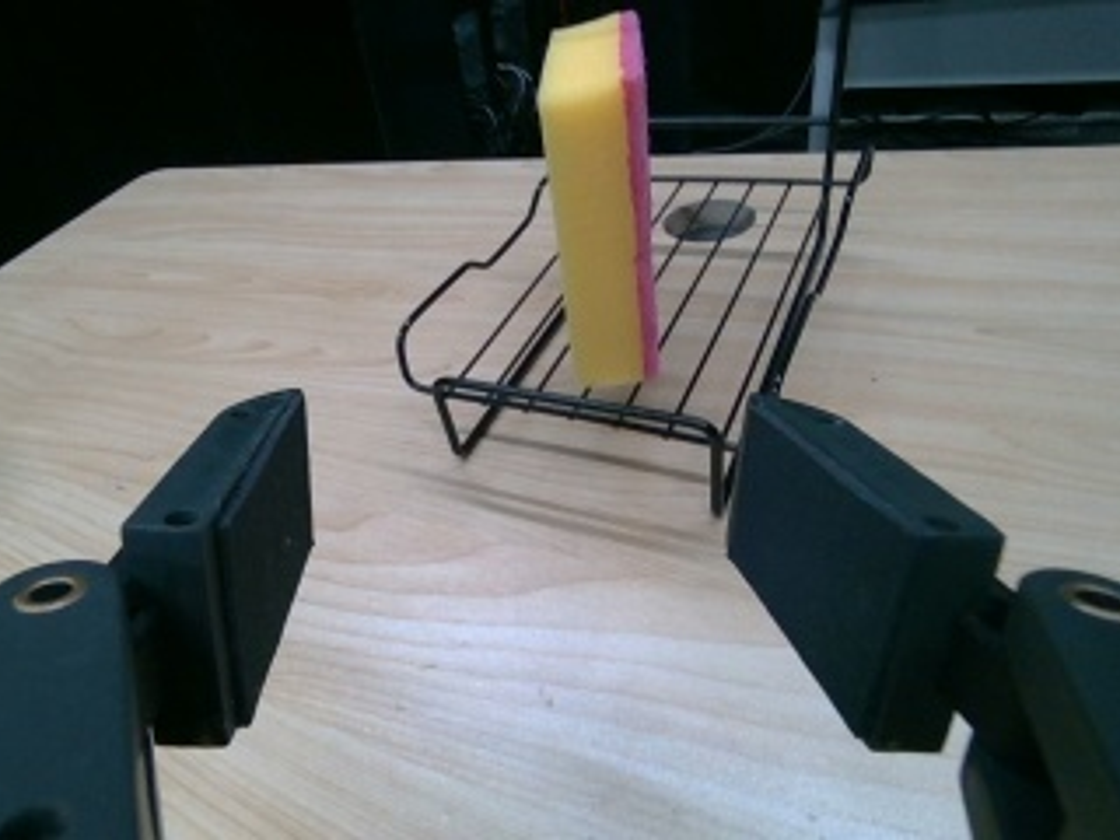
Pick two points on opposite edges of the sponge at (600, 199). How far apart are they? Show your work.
Actual span ≈ 3.0 cm
Edges: (551, 202), (649, 198)
Span in pixels = sqrt((649 - 551)^2 + (202 - 198)^2) = 98 px
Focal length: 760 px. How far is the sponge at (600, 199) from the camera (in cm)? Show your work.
Depth = focal length * actual span / span in pixels = 760 * 3.0 / 98 = 23.3 cm
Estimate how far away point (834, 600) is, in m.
0.079
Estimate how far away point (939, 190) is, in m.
0.395
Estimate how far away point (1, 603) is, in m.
0.063
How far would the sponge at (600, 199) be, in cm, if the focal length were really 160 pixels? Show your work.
Depth = focal length * actual span / span in pixels = 160 * 3.0 / 98 = 4.9 cm
